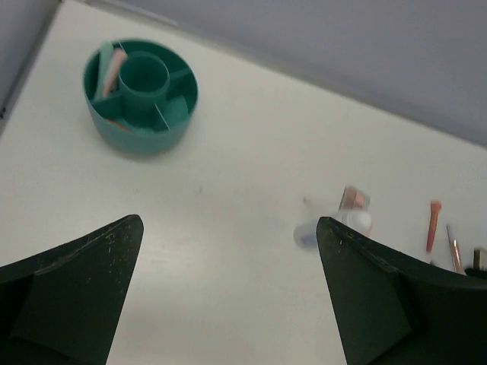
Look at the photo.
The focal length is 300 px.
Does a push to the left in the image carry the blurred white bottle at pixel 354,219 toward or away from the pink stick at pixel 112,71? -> toward
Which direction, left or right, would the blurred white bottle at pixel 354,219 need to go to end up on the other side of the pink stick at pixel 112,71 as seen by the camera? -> left
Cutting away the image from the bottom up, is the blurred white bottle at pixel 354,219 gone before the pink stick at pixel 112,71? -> yes
